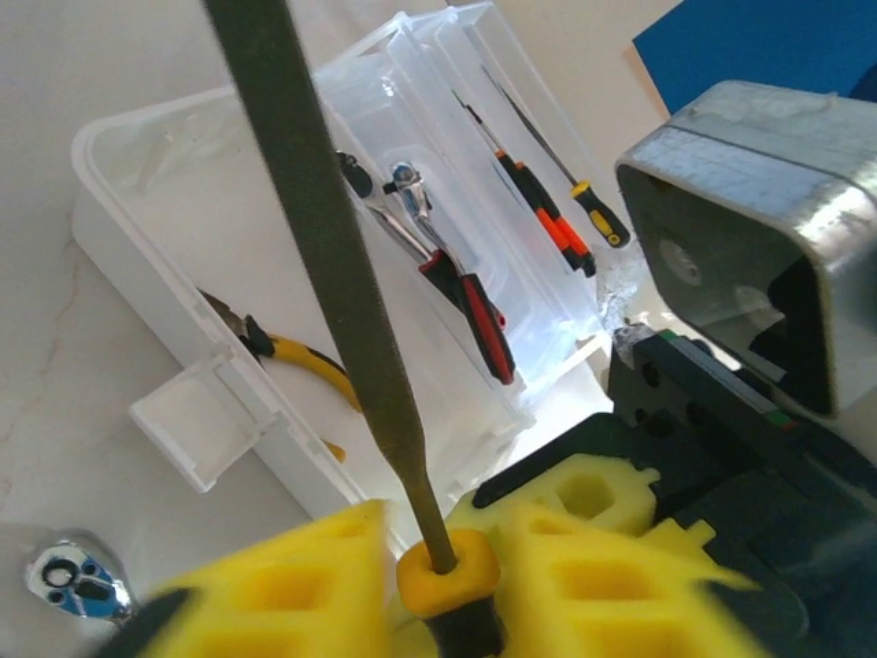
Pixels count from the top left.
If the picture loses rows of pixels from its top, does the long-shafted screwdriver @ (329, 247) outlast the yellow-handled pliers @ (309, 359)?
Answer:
no
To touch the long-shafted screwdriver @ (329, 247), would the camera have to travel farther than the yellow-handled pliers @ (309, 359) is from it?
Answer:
no
